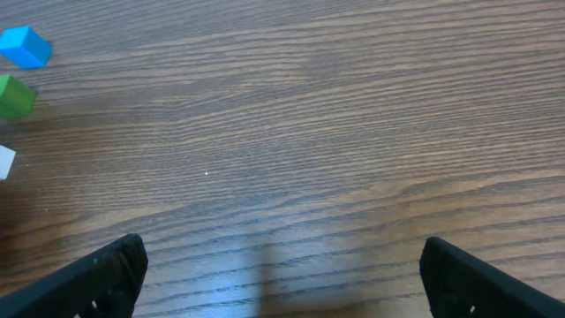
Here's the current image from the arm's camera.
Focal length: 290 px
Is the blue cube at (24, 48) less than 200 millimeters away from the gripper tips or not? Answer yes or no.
no
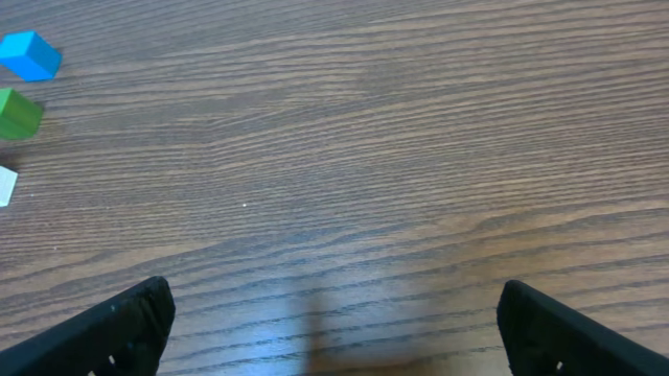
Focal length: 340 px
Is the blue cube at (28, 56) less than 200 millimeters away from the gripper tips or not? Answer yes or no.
no
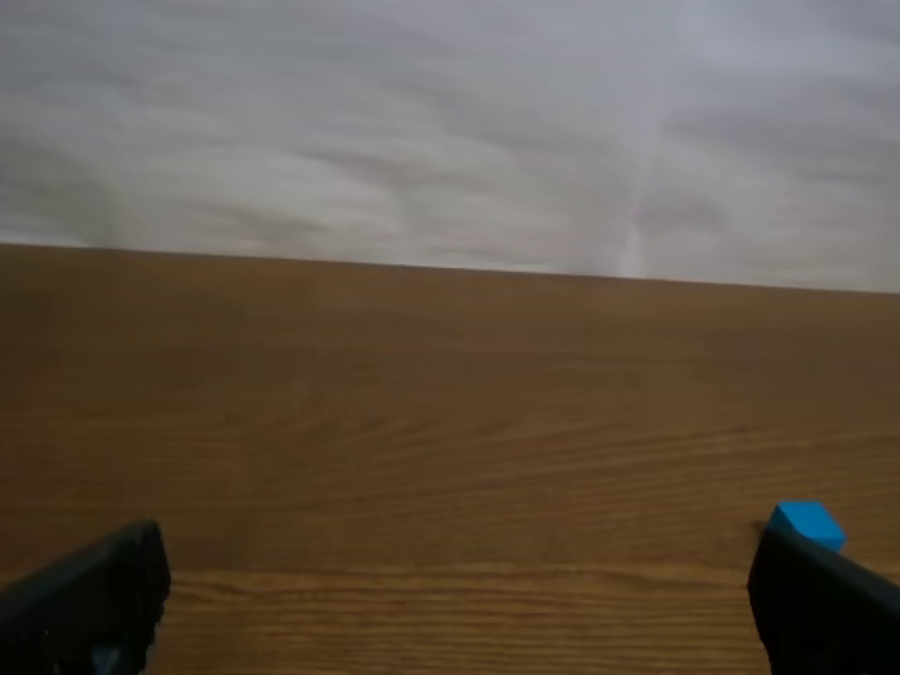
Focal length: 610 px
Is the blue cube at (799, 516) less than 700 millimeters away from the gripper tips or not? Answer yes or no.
yes
